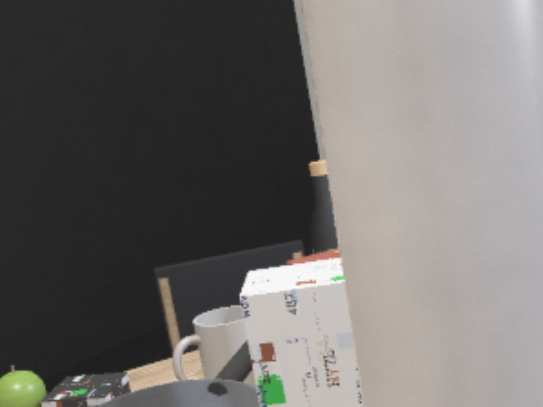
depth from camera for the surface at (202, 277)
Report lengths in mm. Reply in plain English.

Around 2139mm.

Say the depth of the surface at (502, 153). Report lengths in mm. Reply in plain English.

About 221mm from the camera.

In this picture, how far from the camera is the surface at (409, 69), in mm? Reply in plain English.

Around 221mm.

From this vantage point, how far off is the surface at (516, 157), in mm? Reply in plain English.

Estimated at 222mm.

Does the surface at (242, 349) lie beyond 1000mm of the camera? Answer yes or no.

no

